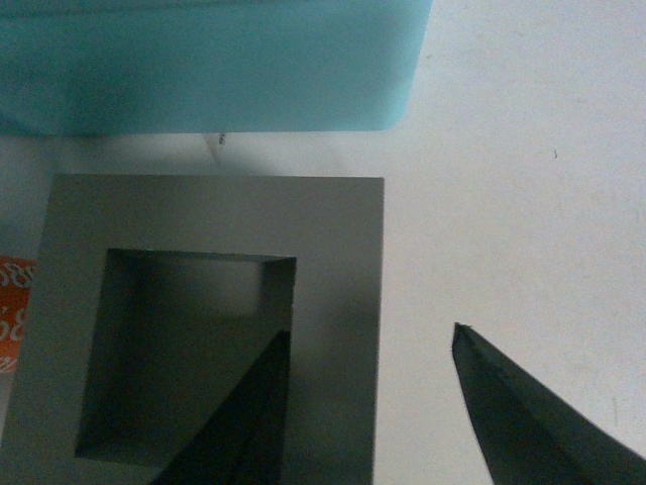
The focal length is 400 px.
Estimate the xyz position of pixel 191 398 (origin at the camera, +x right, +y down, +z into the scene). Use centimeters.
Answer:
(-3.5, 4.0, 10.6)

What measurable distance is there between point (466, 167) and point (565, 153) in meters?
0.04

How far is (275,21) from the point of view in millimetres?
110

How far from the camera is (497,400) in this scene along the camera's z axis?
7.9cm

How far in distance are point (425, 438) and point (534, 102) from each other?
15.3cm

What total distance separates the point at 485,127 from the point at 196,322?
0.486 feet

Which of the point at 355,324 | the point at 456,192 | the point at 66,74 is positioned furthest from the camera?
the point at 456,192

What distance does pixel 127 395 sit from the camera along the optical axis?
108 mm

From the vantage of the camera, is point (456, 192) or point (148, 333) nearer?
point (148, 333)

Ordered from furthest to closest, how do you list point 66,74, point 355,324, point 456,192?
point 456,192 → point 66,74 → point 355,324

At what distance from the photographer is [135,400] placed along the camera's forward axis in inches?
4.23

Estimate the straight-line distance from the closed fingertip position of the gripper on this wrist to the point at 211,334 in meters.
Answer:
0.04

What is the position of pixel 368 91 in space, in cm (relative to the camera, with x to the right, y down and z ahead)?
(1.7, -5.7, 14.7)

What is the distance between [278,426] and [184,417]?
36mm

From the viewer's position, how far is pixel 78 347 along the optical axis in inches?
3.83

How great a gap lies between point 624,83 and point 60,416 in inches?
9.39

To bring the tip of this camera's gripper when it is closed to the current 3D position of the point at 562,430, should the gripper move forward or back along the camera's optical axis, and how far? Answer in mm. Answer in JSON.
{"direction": "back", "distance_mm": 35}

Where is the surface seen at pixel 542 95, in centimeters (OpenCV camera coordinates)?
(9.8, -6.8, 17.9)

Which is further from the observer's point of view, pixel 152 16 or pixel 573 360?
pixel 573 360

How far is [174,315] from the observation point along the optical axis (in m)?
0.11

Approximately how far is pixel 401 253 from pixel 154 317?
10.4 cm

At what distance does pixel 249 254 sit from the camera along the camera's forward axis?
0.328 ft

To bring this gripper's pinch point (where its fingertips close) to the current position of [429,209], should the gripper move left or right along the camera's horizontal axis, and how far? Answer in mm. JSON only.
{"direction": "right", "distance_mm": 39}

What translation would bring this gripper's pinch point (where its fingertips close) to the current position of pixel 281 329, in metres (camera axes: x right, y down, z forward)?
(-0.019, -0.001, 0.007)

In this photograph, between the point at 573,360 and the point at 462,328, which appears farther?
the point at 573,360

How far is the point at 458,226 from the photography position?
6.83 inches

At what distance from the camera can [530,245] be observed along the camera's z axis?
16.8cm
